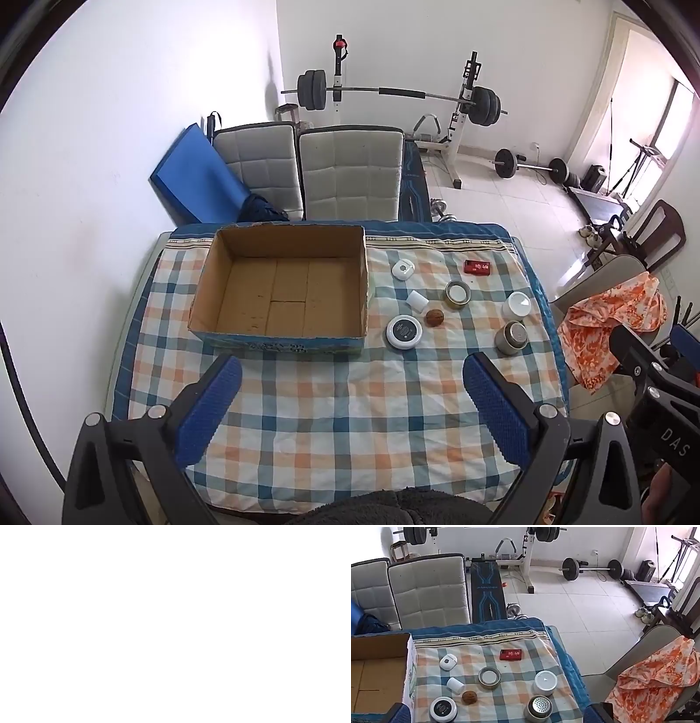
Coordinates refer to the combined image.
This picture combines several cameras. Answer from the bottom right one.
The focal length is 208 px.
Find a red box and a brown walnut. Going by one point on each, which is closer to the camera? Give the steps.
Red box: pixel (510, 655), depth ≈ 69.7 cm
Brown walnut: pixel (470, 697), depth ≈ 58.2 cm
Comparison: 58.2 < 69.7
Closer to the camera: brown walnut
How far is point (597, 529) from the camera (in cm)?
220.0
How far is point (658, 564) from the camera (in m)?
2.60
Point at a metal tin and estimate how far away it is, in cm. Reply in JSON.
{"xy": [489, 677], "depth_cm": 63.3}
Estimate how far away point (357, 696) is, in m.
0.53
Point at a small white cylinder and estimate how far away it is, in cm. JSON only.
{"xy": [454, 685], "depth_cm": 61.3}
